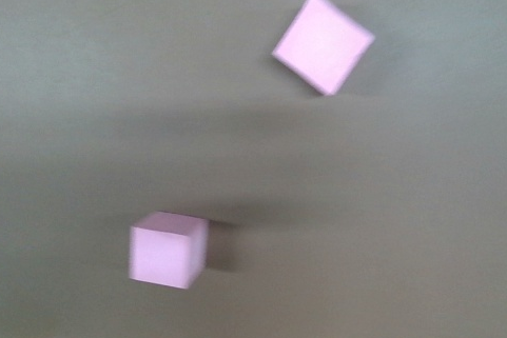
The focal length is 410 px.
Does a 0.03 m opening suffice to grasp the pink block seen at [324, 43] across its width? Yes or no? No
